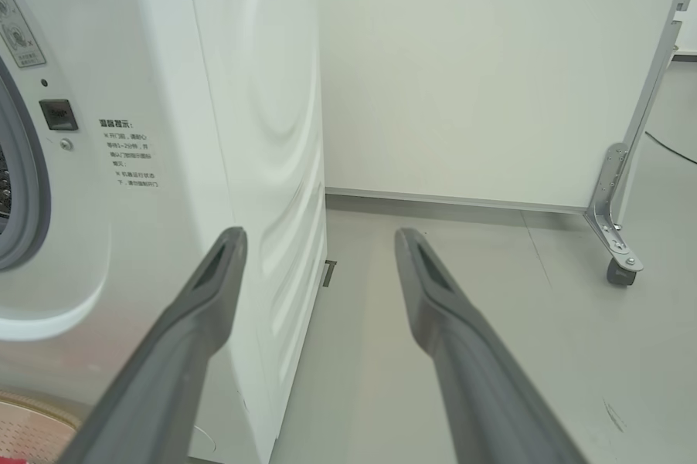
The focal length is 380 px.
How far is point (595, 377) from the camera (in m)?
0.564
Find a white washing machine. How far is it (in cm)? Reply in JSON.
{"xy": [66, 74], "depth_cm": 21.6}
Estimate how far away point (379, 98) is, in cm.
78.5
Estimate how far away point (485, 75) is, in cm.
71.5
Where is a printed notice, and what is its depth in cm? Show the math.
Pixel: (128, 141)
Endpoints: (122, 120), (140, 188)
Size in pixels = sqrt((140 - 122)^2 + (188 - 120)^2) = 70 px
True size ≈ 4.4 cm
Distance = focal length * true size / size in pixels = 380 * 4.4 / 70 = 23.9 cm
